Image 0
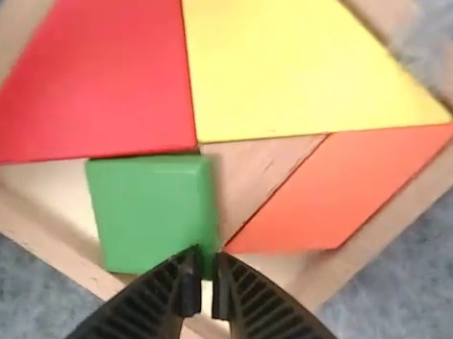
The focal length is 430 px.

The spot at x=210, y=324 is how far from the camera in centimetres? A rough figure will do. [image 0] ~14 centimeters
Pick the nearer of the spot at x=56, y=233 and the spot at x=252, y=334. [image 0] The spot at x=252, y=334
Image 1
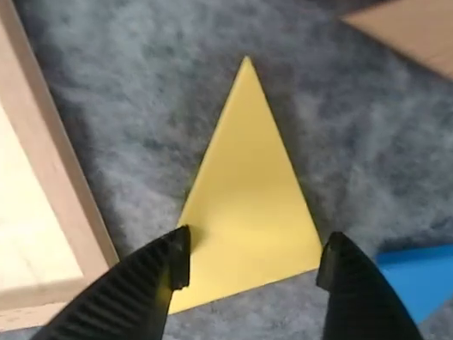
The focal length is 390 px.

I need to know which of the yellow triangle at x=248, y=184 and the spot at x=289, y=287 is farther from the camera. The spot at x=289, y=287
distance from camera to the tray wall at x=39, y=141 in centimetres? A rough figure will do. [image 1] ~10 centimeters
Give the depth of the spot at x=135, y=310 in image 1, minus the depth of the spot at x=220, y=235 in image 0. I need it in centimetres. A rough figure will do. -4 centimeters
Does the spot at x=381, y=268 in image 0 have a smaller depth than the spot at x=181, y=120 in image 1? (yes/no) No
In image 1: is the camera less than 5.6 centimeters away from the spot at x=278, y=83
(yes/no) No
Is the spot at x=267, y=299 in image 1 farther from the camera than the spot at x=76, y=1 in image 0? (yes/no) Yes
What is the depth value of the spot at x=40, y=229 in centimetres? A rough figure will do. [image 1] ~12 centimeters
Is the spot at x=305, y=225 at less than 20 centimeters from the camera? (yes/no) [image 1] Yes
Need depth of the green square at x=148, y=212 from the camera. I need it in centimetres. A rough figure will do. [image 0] ~12 centimeters
